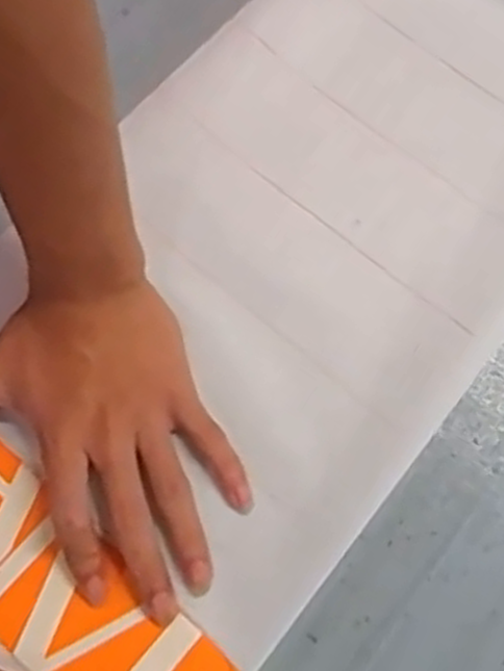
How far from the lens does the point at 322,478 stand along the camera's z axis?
0.43 m

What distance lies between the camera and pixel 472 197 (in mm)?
464

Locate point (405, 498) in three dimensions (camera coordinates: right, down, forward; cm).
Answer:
(8.0, 8.3, 42.8)

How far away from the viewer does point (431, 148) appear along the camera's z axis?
1.560ft

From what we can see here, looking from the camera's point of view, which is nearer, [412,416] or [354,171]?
[412,416]

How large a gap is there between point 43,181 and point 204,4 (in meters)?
0.24

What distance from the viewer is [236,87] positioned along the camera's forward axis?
0.49 metres

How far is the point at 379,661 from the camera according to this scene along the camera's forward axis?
41.0 centimetres

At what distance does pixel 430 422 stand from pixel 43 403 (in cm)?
19.2

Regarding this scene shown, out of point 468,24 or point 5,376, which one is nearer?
point 5,376

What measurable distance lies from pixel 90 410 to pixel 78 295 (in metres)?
0.06

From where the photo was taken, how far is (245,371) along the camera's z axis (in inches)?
17.95

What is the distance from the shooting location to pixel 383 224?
1.530 ft

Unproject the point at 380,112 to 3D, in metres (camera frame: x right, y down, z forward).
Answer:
(0.077, -0.134, 0.485)

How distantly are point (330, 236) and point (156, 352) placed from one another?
117mm

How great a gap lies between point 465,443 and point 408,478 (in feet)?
0.12

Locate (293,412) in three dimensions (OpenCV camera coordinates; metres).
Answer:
(0.023, 0.040, 0.446)

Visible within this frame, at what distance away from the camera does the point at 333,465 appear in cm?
43.5

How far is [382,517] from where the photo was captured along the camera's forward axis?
1.398 ft

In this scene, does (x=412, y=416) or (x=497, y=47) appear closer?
(x=412, y=416)

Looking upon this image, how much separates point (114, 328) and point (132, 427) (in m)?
0.05
